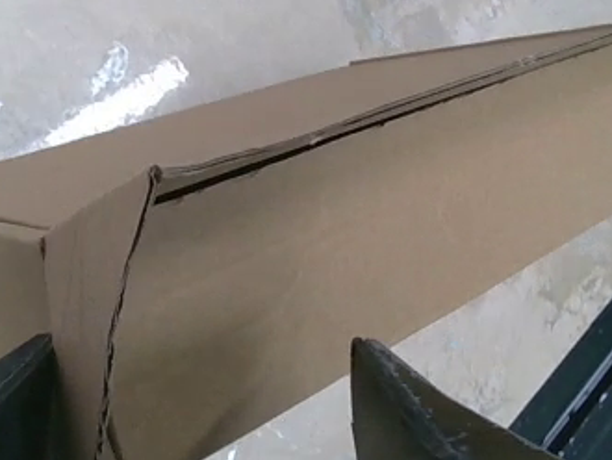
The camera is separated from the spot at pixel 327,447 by 0.418 m.
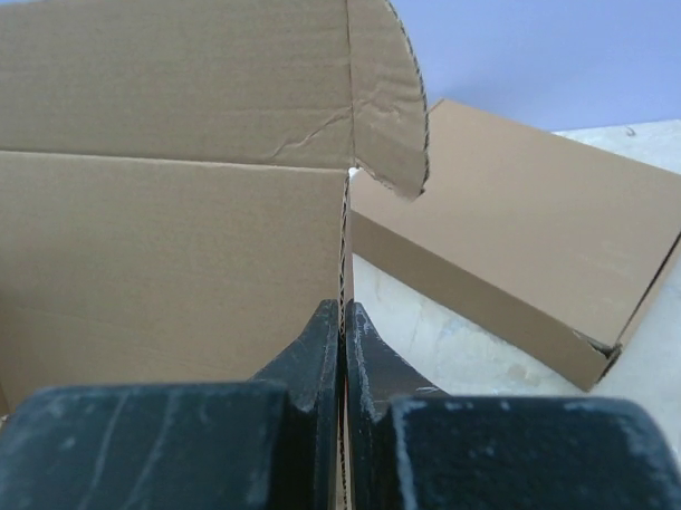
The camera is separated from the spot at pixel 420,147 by 0.122 m.
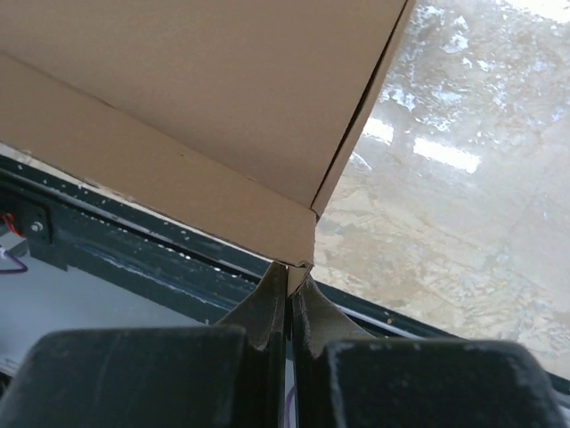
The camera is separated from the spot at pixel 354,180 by 0.341 m.
